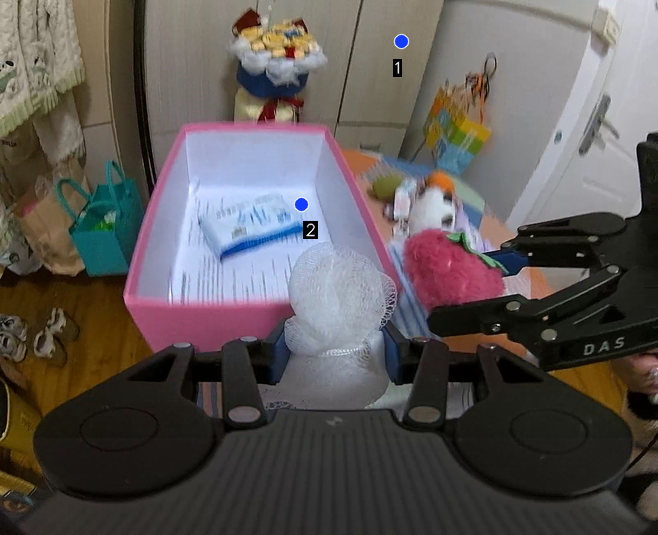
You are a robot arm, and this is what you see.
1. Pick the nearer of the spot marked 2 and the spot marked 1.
the spot marked 2
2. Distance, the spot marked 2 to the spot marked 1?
93 centimetres
